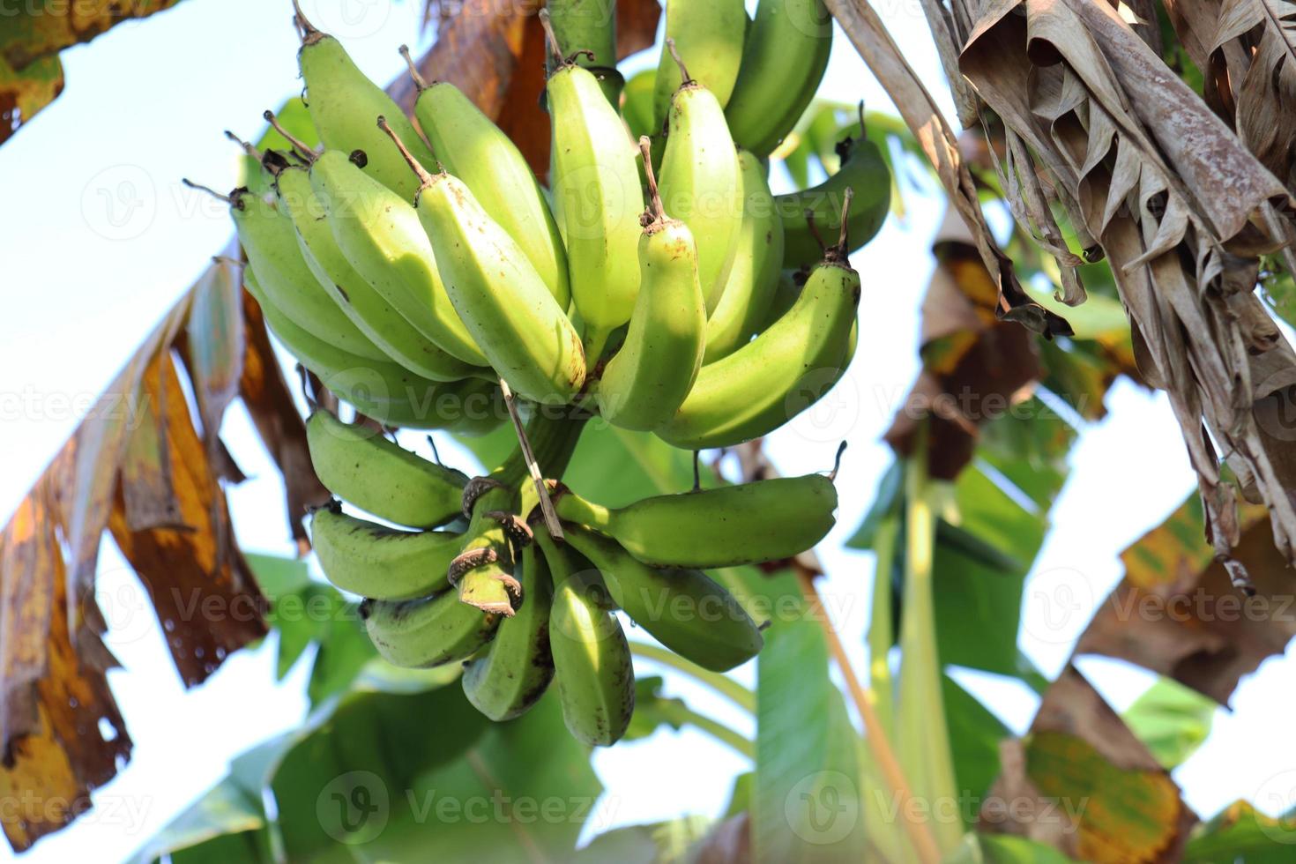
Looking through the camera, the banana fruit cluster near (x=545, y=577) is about 79.8 cm away.
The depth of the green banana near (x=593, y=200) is 76.6 cm.
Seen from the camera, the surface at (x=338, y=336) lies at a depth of 83.0 cm.
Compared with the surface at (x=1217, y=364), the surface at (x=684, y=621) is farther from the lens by 12.8 cm.
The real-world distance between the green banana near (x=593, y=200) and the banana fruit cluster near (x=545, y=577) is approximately 17.6 cm.
